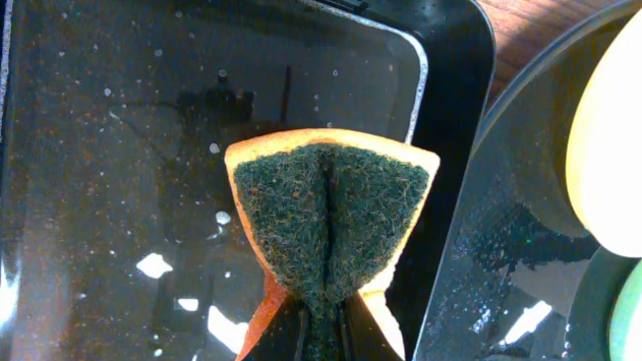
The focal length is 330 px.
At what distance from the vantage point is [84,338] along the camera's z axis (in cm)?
14.4

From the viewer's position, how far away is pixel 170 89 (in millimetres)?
136

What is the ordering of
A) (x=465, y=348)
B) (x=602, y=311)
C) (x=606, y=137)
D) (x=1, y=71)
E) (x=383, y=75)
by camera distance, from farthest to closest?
(x=602, y=311), (x=465, y=348), (x=606, y=137), (x=383, y=75), (x=1, y=71)

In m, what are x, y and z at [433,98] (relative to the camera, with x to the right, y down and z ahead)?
(0.056, -0.041, 0.163)

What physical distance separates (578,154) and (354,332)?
0.19 m

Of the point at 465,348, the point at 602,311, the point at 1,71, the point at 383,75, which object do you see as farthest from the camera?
the point at 602,311

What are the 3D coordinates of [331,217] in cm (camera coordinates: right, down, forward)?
(0.3, 1.0, 8.8)

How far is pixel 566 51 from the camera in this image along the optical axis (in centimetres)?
18.4

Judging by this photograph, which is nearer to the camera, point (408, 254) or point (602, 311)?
point (408, 254)

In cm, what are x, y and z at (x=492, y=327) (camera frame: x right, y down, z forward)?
(11.6, 10.0, 22.1)

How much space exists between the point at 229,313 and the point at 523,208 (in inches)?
7.32

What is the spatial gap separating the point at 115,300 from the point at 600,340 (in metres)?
0.34

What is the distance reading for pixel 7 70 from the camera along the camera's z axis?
118 millimetres

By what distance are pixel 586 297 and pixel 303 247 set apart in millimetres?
269

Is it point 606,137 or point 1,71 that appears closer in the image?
point 1,71

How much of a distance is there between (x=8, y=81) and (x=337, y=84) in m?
0.13

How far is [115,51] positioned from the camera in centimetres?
12.7

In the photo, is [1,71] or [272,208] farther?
[1,71]

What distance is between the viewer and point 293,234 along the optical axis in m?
0.09

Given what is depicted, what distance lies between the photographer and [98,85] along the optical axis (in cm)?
12.8

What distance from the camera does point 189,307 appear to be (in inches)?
6.14

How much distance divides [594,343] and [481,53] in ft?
0.88

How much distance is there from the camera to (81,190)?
0.13 metres
